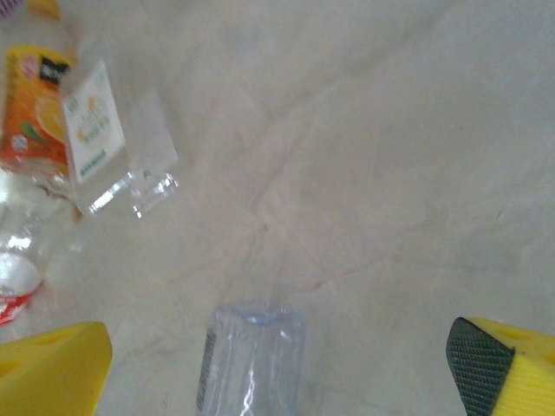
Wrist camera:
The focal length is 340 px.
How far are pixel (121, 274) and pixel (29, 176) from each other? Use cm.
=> It comes to 15.2 cm.
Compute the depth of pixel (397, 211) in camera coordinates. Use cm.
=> It's about 19.5 cm away.
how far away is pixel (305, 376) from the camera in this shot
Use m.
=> Somewhere near 0.209 m.
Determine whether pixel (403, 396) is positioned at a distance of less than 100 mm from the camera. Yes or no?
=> No.
